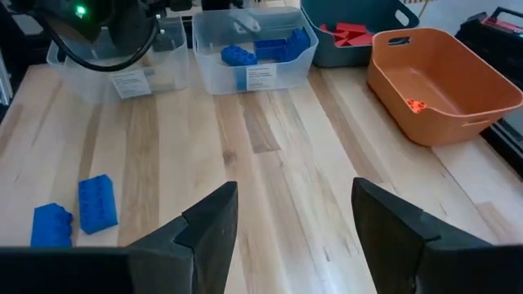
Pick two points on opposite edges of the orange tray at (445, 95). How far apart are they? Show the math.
Real size: about 21.2 cm
Opposite edges: (373, 41), (483, 129)
Size in pixels = sqrt((483 - 373)^2 + (129 - 41)^2) = 141 px
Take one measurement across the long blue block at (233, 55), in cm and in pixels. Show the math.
Real size: about 6.4 cm
Opposite edges: (221, 55), (255, 55)
Size in pixels = 255 - 221 = 34 px
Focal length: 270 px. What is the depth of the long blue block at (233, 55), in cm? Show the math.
Depth = focal length * real size / size in pixels = 270 * 6.4 / 34 = 50.8 cm
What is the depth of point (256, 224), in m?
0.317
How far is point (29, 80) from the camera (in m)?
0.463
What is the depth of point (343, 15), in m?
0.568
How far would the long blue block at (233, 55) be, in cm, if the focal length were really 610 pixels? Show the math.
Depth = focal length * real size / size in pixels = 610 * 6.4 / 34 = 114.8 cm
